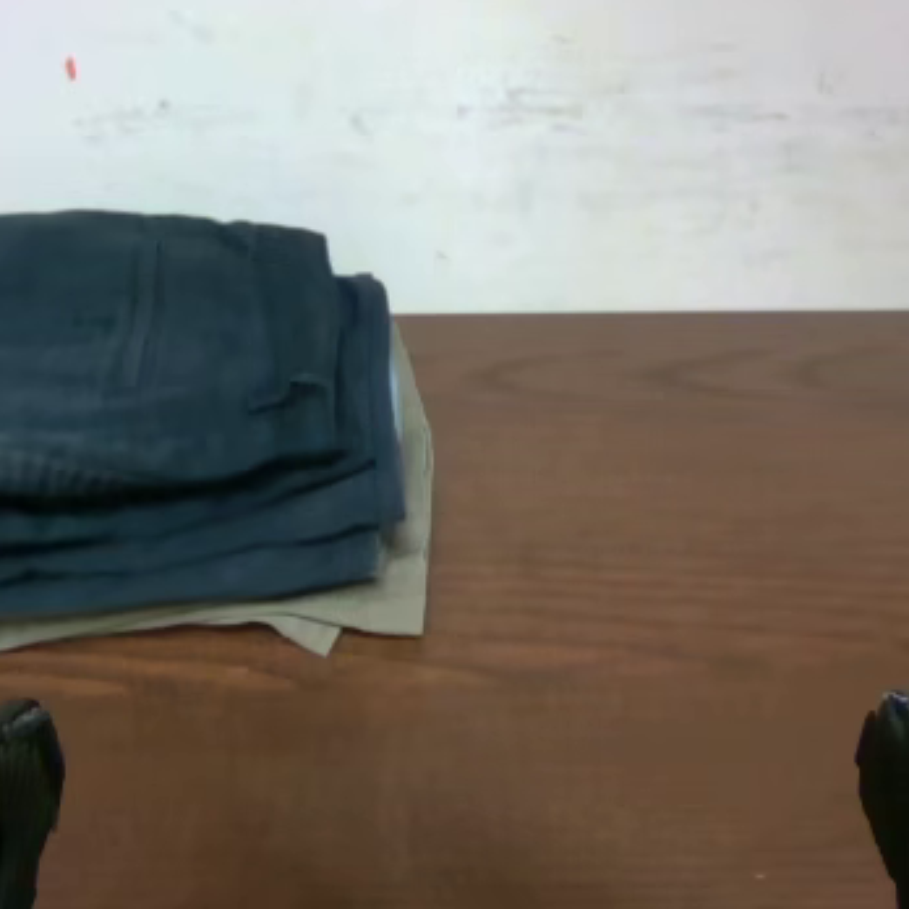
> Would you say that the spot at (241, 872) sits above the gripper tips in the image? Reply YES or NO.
NO.
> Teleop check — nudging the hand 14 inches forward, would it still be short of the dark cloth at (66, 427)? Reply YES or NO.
NO.
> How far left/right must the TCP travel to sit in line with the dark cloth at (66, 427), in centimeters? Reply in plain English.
Lining my fingers up with the dark cloth at (66, 427) takes a sideways move of 15.5 centimeters left.
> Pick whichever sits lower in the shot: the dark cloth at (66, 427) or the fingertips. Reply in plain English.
The fingertips are lower in the shot.
